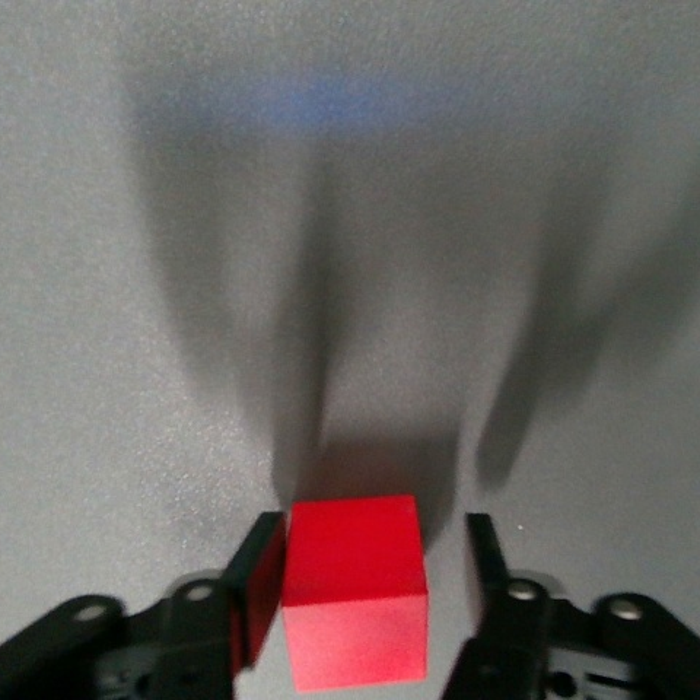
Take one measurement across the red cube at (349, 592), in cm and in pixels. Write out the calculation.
True size ≈ 3.5 cm
Opposite edges: (281, 599), (428, 586)
Size in pixels = √((428 − 281)² + (599 − 586)²) = 148 px
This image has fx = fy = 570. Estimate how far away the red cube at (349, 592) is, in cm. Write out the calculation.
Distance = focal length × true size ÷ size in pixels = 570 × 3.5 ÷ 148 = 13.5 cm
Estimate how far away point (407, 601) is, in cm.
13.2
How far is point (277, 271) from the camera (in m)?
0.130
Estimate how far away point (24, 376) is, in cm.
13.7
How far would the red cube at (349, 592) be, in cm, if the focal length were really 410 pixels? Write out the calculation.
Distance = focal length × true size ÷ size in pixels = 410 × 3.5 ÷ 148 = 9.7 cm
